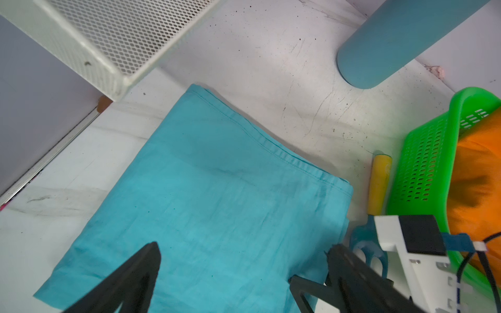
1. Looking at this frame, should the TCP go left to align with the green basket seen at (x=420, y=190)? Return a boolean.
False
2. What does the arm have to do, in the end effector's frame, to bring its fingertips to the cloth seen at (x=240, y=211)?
Go 0.01 meters to the left, 0.07 meters down and 0.10 meters forward.
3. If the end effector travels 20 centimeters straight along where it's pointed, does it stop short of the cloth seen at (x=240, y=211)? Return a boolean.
False
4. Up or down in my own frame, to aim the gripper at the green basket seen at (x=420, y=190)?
Go down.
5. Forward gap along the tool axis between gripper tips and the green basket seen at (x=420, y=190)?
Estimated 0.14 meters.
